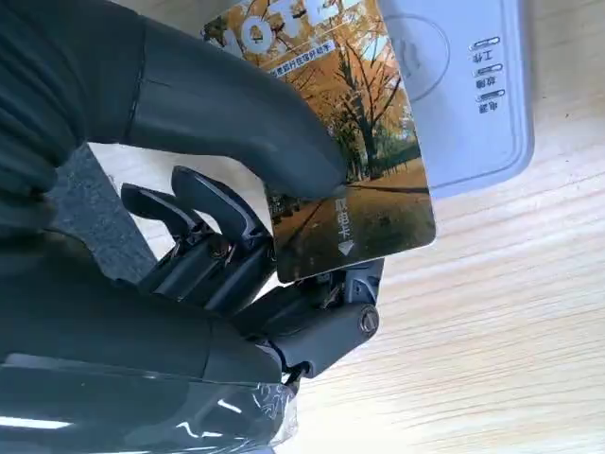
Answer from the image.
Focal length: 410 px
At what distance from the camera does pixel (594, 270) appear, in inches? 7.7 in.
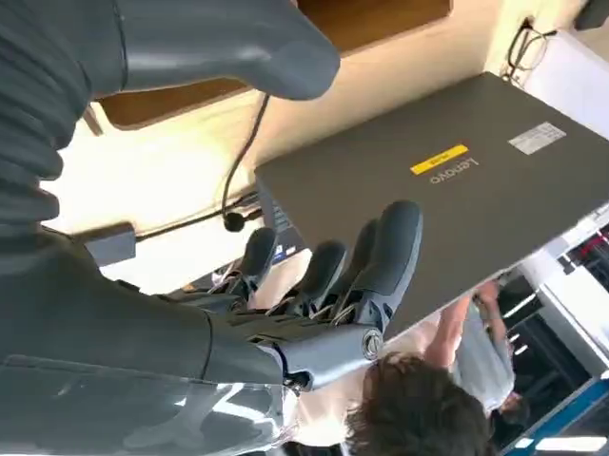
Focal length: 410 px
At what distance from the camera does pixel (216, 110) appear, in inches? 15.5 in.
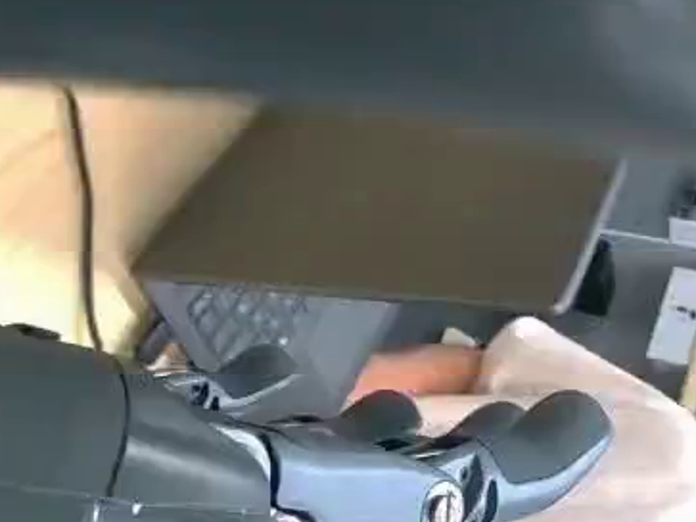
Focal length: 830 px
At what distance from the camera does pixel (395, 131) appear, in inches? 16.6 in.
